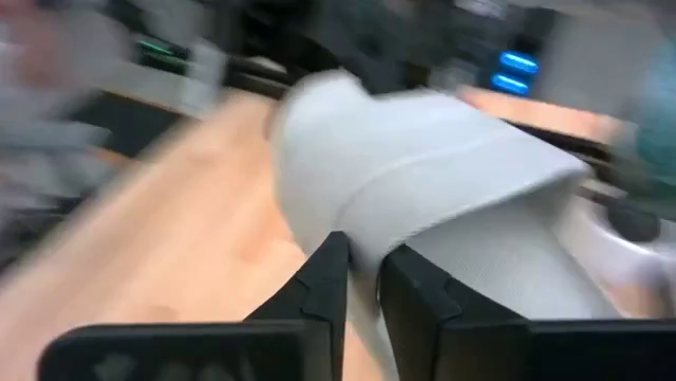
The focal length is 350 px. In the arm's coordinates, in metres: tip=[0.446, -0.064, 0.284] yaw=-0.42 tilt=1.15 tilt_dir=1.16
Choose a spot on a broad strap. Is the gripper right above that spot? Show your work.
Broad strap: pixel (364, 238)
Spot straight below the gripper: (369, 246)
Gap right in the image ≈ -0.002 m
Gap up in the image ≈ -0.005 m (measured in the arm's xy plane; from this camera angle, the point appears above the landing spot)
Image right, in the arm's axes = (cos(yaw), sin(yaw)) = (cos(-0.42), sin(-0.42)) = (0.913, -0.408)
Image up, in the arm's axes = (-sin(yaw), cos(yaw)) = (0.408, 0.913)
Move = gap right × image right + gap up × image up = -0.002 × (0.913, -0.408) + (-0.005) × (0.408, 0.913) = (-0.004, -0.004) m
Goal = tip + move = (0.446, -0.064) + (-0.004, -0.004) = (0.442, -0.068) m
Distance to move = √((-0.004)² + (-0.004)²) = 0.006 m
Lined up (within 0.02 m)? 0.006 < 0.02, so yes
